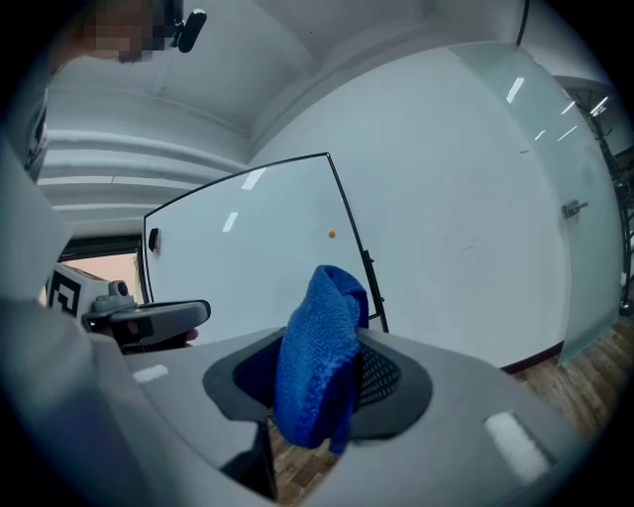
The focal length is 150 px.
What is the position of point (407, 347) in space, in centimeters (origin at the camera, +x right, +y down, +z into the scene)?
(4.7, 5.1, 6.6)

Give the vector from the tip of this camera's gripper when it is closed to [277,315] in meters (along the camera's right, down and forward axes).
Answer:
(-0.172, 0.220, 0.506)

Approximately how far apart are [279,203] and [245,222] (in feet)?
0.599

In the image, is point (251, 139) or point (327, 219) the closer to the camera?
point (327, 219)

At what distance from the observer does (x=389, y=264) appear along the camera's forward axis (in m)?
0.738

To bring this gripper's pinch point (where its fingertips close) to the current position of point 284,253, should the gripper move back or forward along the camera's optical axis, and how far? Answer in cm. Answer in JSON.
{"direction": "forward", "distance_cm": 53.7}

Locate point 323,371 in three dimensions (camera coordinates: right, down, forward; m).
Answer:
(0.002, 0.060, 0.064)

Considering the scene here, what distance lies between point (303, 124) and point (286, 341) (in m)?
1.487

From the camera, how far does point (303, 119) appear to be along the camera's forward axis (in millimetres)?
1035

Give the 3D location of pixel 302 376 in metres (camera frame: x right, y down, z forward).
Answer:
(-0.009, 0.065, 0.065)

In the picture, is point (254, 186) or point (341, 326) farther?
point (254, 186)

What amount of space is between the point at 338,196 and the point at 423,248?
48.9 cm

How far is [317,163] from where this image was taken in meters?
0.707

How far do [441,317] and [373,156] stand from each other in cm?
94.4

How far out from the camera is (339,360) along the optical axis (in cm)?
6.6

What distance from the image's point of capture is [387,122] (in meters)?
0.683

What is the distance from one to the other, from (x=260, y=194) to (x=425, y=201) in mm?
807

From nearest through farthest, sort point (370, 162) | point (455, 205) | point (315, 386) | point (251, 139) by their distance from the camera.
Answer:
point (315, 386)
point (455, 205)
point (370, 162)
point (251, 139)

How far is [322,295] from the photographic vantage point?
97 mm

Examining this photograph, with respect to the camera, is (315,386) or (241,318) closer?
(315,386)

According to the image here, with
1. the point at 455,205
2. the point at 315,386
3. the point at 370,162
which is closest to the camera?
the point at 315,386

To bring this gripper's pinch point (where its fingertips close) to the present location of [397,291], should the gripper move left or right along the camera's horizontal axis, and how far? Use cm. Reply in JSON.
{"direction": "right", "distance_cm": 41.9}

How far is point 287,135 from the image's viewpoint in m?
1.135

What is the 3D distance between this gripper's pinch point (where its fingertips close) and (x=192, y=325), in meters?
0.145

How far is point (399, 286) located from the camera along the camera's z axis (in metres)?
0.714

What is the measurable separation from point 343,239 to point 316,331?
611 mm

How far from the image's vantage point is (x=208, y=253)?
1.996 feet
